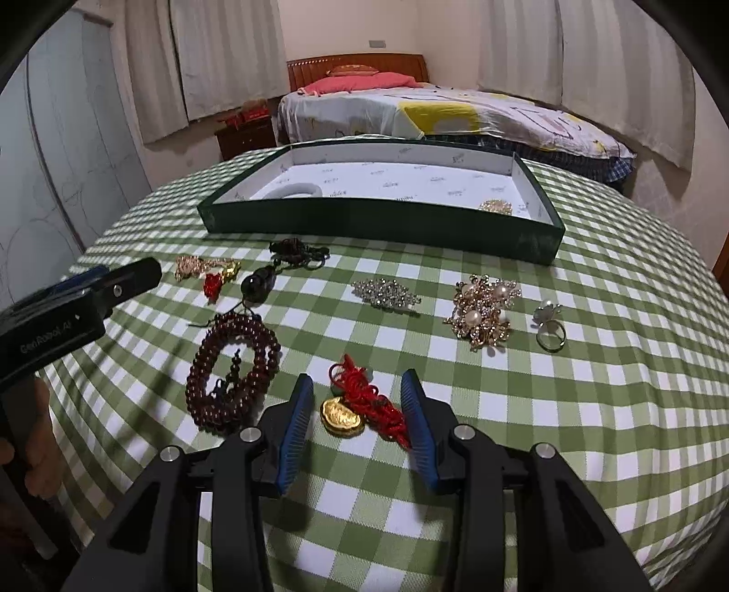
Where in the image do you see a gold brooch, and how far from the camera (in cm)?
(495,206), 20.5 cm

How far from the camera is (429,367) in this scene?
13.2cm

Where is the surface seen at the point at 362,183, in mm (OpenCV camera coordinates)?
(9, -146, 293)

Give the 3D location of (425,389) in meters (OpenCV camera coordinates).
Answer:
(0.033, 0.036, 0.124)

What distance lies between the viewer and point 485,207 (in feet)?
0.70

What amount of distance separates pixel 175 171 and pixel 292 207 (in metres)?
2.62

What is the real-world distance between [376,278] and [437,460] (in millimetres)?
131

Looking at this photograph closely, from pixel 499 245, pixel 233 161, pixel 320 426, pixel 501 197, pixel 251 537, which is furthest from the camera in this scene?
pixel 233 161

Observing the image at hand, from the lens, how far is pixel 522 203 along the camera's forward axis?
241mm

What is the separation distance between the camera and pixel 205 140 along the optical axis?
1843 mm

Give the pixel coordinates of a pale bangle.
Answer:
(294, 189)

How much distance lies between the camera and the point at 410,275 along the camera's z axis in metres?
0.18

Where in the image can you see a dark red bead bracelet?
(233, 369)

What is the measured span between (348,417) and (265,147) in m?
2.32

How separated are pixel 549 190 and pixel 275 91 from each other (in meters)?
2.41

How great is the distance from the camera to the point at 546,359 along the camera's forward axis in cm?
12.4

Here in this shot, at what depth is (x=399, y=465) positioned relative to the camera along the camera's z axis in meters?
0.10

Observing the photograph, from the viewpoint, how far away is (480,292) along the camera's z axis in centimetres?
14.5

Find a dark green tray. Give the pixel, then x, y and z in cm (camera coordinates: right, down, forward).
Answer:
(365, 223), at (0.7, -6.6, 20.2)

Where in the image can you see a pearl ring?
(549, 326)

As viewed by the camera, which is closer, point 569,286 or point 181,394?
point 181,394

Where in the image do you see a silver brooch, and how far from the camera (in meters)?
(386, 294), 0.166 meters

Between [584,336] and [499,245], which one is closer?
[584,336]
